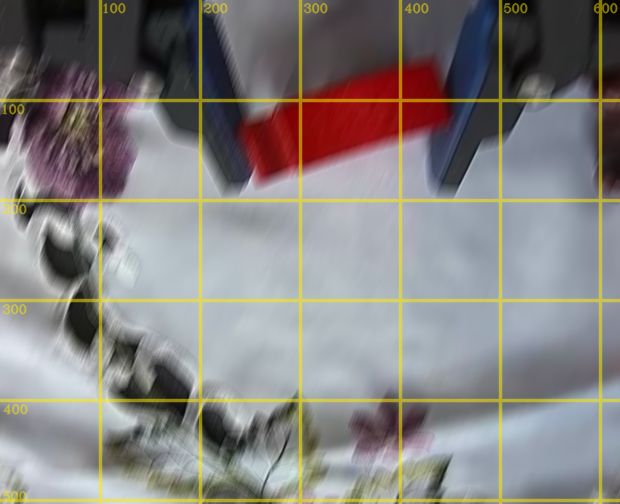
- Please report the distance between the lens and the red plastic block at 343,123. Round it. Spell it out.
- four inches
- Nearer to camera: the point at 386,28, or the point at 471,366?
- the point at 386,28
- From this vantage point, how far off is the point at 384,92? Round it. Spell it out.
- four inches
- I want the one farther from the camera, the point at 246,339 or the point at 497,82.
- the point at 246,339
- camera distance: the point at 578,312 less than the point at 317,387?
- yes
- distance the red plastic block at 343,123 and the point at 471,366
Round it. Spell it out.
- four inches
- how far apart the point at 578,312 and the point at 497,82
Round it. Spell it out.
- four inches
